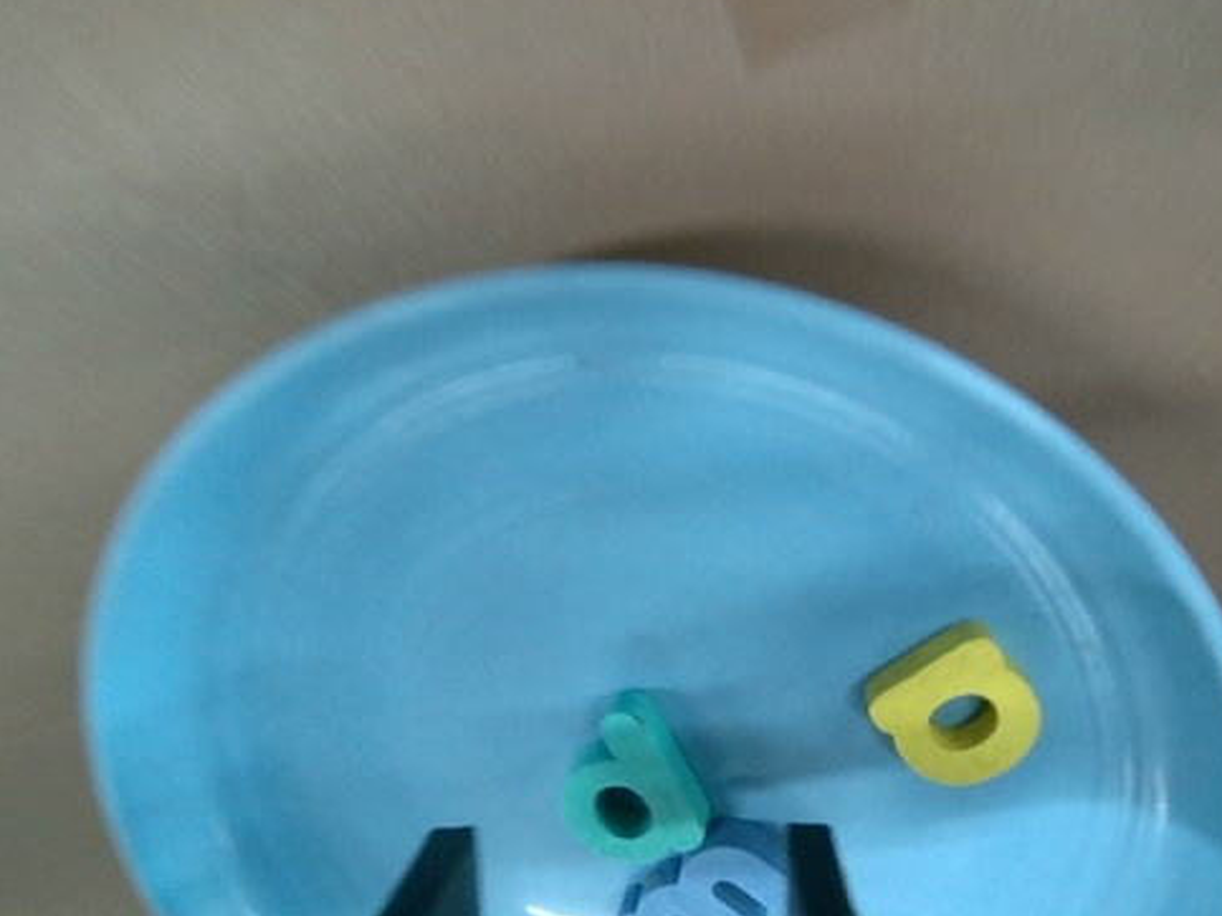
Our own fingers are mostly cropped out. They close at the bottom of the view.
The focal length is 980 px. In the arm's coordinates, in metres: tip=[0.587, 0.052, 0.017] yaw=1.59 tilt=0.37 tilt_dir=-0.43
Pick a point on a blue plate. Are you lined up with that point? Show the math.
Blue plate: pixel (206, 519)
Going straight down, the gripper lands at: (650, 813)
Offset right in the picture: about -0.070 m
Offset up in the picture: about 0.057 m
Picture right, in the arm's axes = (cos(yaw), sin(yaw)) = (cos(1.59), sin(1.59)) = (-0.019, 1.000)
Picture up, in the arm's axes = (-sin(yaw), cos(yaw)) = (-1.000, -0.019)
Move = offset right * picture right + offset up * picture up = -0.070 * (-0.019, 1.000) + 0.057 * (-1.000, -0.019) = (-0.056, -0.071) m
Goal = tip + move = (0.587, 0.052) + (-0.056, -0.071) = (0.531, -0.019) m
Distance to move = sqrt((-0.056)^2 + (-0.071)^2) = 0.090 m
Lined up (within 0.02 m)? 0.090 >= 0.02, so no
